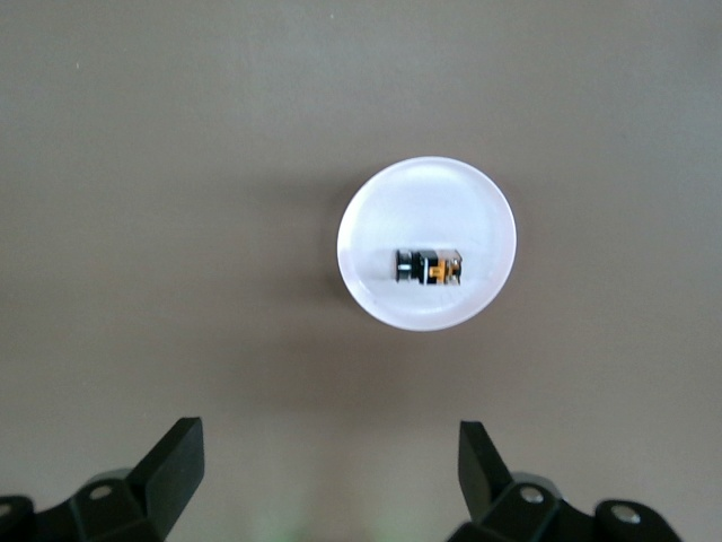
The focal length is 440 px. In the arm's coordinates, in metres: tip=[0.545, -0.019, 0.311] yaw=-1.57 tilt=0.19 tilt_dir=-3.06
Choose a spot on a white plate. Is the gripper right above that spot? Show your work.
White plate: at (426, 202)
Spot straight below the gripper: (345, 242)
Offset right in the image ≈ 0.085 m
Offset up in the image ≈ 0.038 m
Image right, in the arm's axes = (cos(yaw), sin(yaw)) = (cos(-1.57), sin(-1.57)) = (0.001, -1.000)
Image up, in the arm's axes = (-sin(yaw), cos(yaw)) = (1.000, 0.001)
Move = offset right × image right + offset up × image up = 0.085 × (0.001, -1.000) + 0.038 × (1.000, 0.001) = (0.038, -0.085) m
Target = tip + move = (0.545, -0.019) + (0.038, -0.085) = (0.583, -0.104) m
Distance to move = √(0.038² + (-0.085)²) = 0.093 m
Lined up (within 0.02 m)? 0.093 ≥ 0.02, so no
